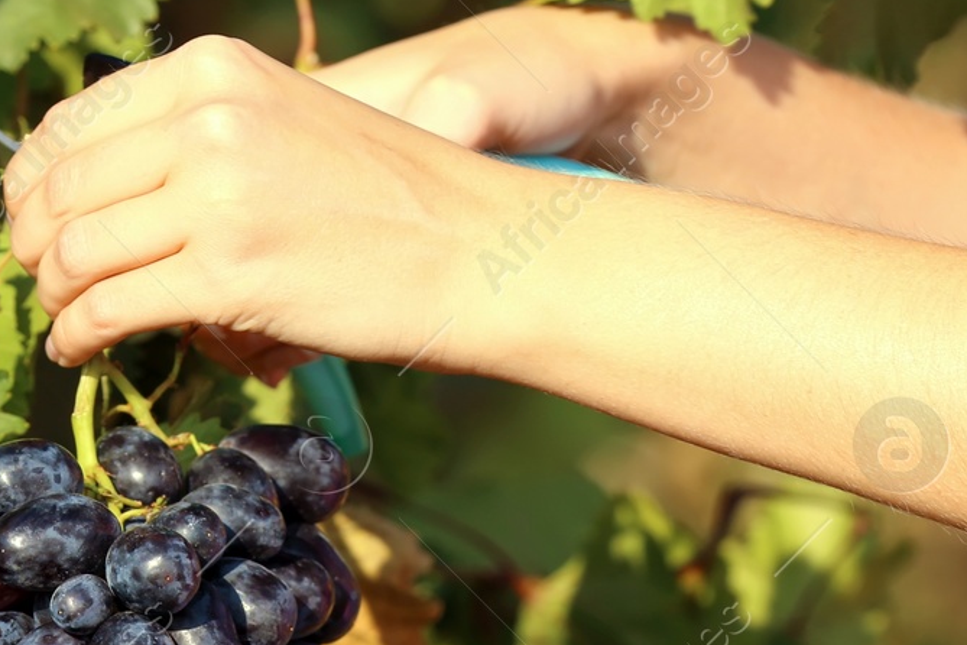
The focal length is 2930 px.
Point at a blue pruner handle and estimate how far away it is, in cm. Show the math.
Location: (331, 369)
Edges: (318, 420), (570, 159)
Apparent size = sqrt((570 - 318)^2 + (420 - 159)^2) = 363 px
Physical size ≈ 11.9 cm
Depth = focal length * physical size / apparent size = 2930 * 11.9 / 363 = 96.1 cm
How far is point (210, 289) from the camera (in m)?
0.75
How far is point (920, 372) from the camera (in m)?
0.76
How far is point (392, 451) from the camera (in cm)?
117.2
